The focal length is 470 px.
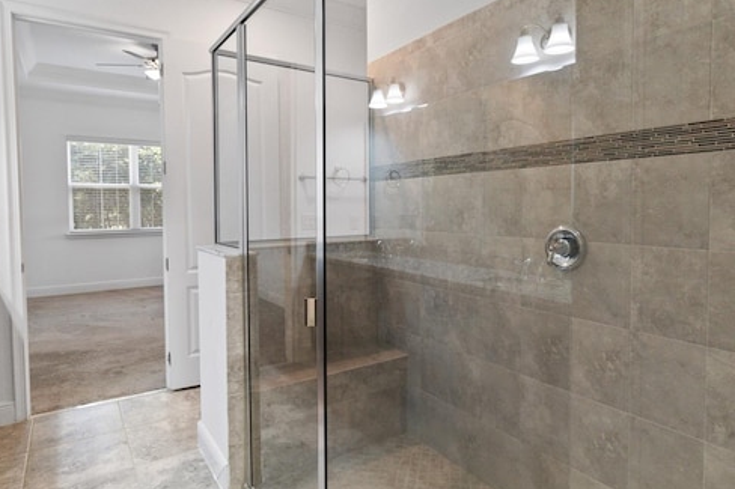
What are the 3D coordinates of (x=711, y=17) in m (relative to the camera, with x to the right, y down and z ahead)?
(0.93, -0.62, 1.31)

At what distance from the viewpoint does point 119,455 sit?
239 centimetres

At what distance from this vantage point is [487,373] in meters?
2.03

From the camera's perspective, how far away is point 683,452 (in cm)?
145

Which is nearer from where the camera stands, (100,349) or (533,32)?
(533,32)

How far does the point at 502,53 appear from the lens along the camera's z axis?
1.87 metres

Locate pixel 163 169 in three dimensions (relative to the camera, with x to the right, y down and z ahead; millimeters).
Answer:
(-1354, -499, 3078)

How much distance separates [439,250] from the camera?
2.21 meters

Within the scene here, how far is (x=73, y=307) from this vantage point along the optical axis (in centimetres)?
554

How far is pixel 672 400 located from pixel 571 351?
0.33 m

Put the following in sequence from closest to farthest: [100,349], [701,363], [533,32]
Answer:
1. [701,363]
2. [533,32]
3. [100,349]

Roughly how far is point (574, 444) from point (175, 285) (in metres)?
2.51

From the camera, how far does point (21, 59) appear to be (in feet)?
15.5

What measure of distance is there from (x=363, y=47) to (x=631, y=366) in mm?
1680

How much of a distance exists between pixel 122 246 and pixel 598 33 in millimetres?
6724

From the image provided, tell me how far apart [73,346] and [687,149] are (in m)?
4.57

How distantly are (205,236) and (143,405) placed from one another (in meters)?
1.14

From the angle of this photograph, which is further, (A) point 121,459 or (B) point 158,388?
(B) point 158,388

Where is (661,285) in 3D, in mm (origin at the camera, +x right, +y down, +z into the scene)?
(886, 122, 1466)

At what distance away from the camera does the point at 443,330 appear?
2.20 m

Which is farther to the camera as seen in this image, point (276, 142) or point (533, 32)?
point (276, 142)

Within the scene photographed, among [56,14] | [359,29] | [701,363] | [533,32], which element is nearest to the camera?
[701,363]

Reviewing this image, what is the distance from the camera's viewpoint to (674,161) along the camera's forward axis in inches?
55.7
